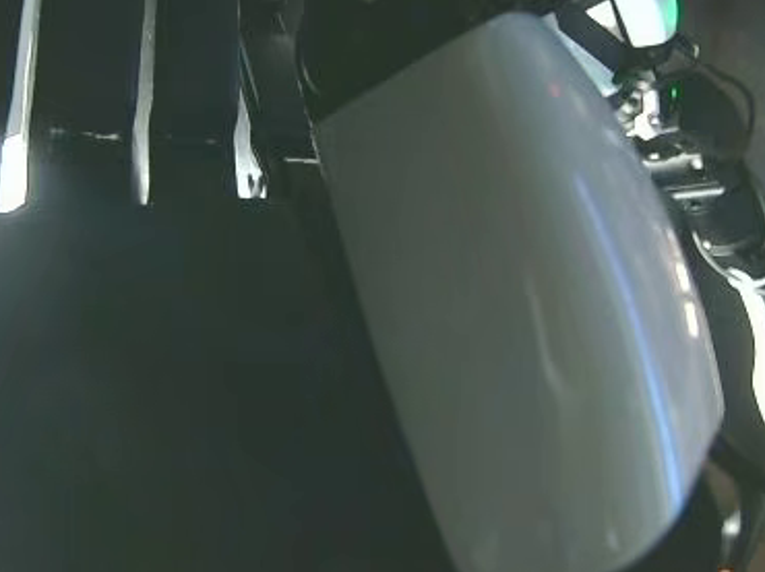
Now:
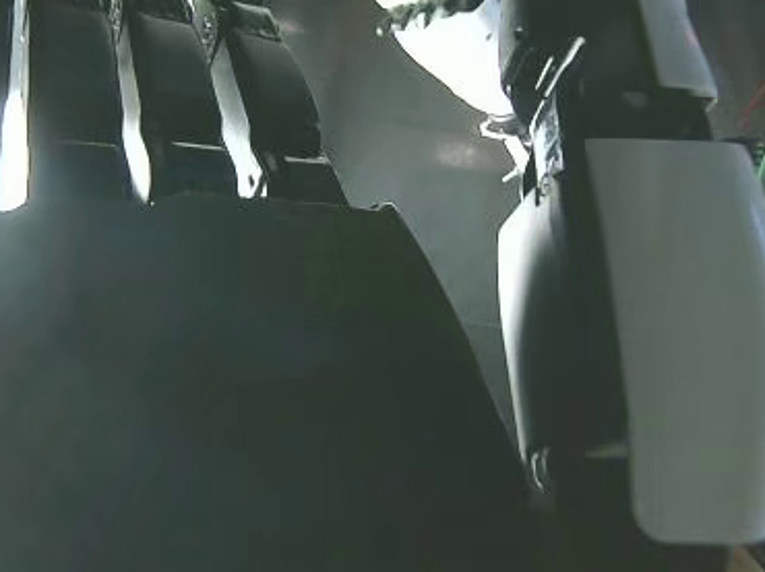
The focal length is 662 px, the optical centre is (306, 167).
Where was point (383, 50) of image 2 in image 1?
hidden
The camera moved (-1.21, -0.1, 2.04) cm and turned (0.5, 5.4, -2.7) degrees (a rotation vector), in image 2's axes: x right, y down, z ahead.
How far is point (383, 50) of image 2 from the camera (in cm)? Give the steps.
Match in image 1: hidden, so can't triangulate
Depth ≈ 76.9 cm
